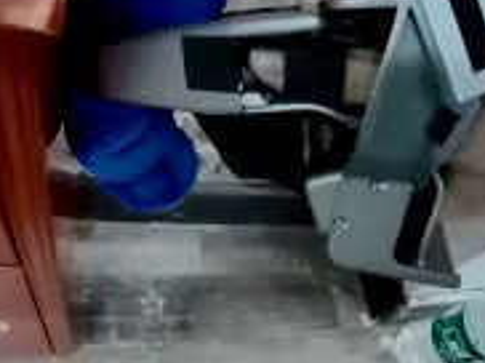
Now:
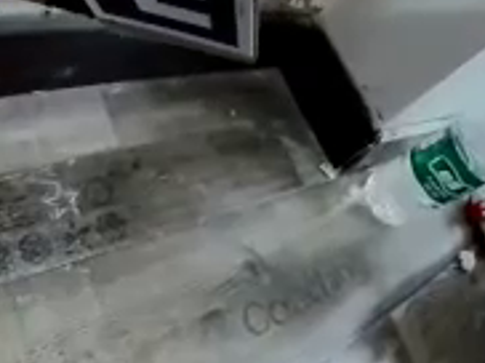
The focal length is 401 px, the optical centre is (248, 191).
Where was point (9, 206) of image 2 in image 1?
[117, 299]
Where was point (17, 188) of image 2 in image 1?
[126, 287]
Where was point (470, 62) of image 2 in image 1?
[482, 255]
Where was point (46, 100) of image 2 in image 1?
[159, 229]
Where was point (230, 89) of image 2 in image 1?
[297, 241]
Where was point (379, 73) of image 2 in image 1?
hidden
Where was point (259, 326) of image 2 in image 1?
out of view
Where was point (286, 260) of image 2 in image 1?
out of view
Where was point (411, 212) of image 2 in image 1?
out of view
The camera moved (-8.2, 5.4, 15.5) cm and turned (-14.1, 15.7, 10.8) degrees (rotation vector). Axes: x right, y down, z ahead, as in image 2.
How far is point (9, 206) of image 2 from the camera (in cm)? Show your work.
In image 1: (117, 299)
Lens distortion: too large to triangulate
Depth ≈ 34.5 cm
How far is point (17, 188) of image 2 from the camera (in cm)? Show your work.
In image 1: (126, 287)
Lens distortion: too large to triangulate
Depth ≈ 35.5 cm
